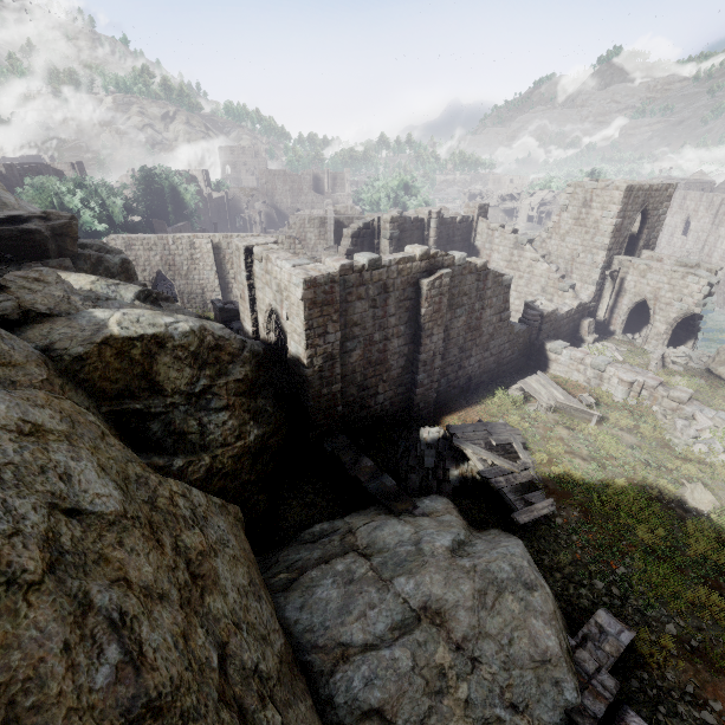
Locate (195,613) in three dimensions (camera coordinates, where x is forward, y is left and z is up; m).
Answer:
(5.39, 2.32, -3.50)

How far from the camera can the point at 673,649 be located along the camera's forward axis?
8.55 m

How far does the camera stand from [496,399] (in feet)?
59.3

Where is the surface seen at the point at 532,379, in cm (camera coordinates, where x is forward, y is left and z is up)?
(1865, -845, -80)

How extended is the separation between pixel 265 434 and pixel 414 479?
547 cm

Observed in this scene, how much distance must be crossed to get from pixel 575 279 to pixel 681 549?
71.5ft

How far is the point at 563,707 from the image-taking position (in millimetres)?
7015

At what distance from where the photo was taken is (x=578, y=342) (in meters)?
24.3

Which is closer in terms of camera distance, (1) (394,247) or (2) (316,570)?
(2) (316,570)

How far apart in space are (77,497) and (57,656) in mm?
1899

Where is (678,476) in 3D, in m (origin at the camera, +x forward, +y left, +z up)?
(13.56, -11.39, -4.07)

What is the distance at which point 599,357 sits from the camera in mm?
19195

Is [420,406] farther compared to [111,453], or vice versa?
[420,406]

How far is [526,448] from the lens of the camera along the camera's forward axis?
1517cm

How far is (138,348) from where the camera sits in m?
8.50

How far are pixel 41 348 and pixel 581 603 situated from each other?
13.7 m

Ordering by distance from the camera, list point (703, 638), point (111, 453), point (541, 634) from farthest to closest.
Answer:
1. point (703, 638)
2. point (541, 634)
3. point (111, 453)

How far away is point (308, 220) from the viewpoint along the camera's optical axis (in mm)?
39272

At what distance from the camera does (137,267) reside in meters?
31.2

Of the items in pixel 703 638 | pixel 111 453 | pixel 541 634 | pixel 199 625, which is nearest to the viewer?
pixel 199 625

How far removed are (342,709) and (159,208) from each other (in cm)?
5842

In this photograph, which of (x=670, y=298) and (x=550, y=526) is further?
(x=670, y=298)

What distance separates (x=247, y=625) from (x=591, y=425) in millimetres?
15524
